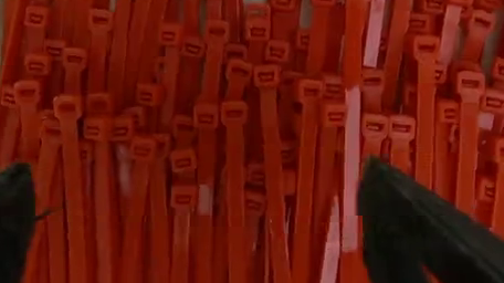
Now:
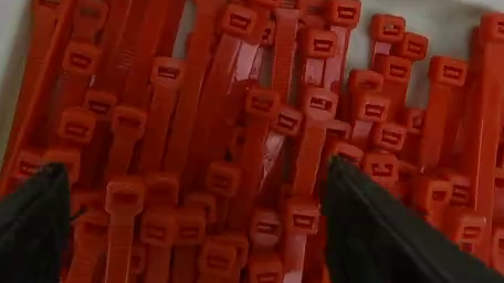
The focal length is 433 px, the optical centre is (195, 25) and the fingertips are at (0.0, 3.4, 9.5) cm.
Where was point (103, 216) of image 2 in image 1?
[55, 123]
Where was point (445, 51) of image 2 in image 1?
out of view
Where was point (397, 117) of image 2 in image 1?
[288, 37]
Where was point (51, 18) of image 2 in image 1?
out of view
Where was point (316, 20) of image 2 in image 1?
out of view
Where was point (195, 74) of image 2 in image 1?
[122, 18]
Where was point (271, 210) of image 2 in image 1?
[186, 113]
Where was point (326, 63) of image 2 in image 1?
[224, 0]
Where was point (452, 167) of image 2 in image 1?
[331, 71]
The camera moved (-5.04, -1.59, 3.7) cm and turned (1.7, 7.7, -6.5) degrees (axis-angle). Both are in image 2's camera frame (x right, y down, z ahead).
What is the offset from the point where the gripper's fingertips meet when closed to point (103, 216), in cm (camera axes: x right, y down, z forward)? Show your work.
Same point in image 1: (55, 123)
Lens distortion: small
Corrected for the turn = (55, 123) rotated by (-1.7, -7.7, 6.5) degrees = (-26, 122)
Shift in x = -26 − 103 = -129 px
Pixels from centre = -26 − 195 = -221 px
Depth = (focal length × move right − pixels from centre × move ahead) ÷ shift = (433 × (-5.04) − (-221) × 3.7) ÷ (-129) = (-2182.32 − (-817.7)) ÷ (-129) = -1364.62 ÷ (-129) = 10.6 cm
Right of the camera = (x − centre x) × depth ÷ focal length = (103 − 195) × 10.6 ÷ 433 = -2.3 cm
Down from the camera = (y − centre y) × depth ÷ focal length = (216 − 25) × 10.6 ÷ 433 = 4.7 cm
From the fingertips = (right, down, depth) − fingertips = (-2.3, 4.7, 10.6) − (0.0, 3.4, 9.5) = (-2.3, 1.3, 1.1) cm
Is that point where the fingertips would close? maybe
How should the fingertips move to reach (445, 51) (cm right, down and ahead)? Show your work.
Same point in image 1: out of view, so can't triangulate
Estimated depth ≈ 13.7 cm
Right of the camera = (x − centre x) × depth ÷ focal length = (445 − 195) × 13.7 ÷ 433 = 7.9 cm
Down from the camera = (y − centre y) × depth ÷ focal length = (51 − 25) × 13.7 ÷ 433 = 0.8 cm
From the fingertips = (right, down, depth) − fingertips = (7.9, 0.8, 13.7) − (0.0, 3.4, 9.5) = (7.9, -2.6, 4.2) cm
Is that point where the fingertips would close? no
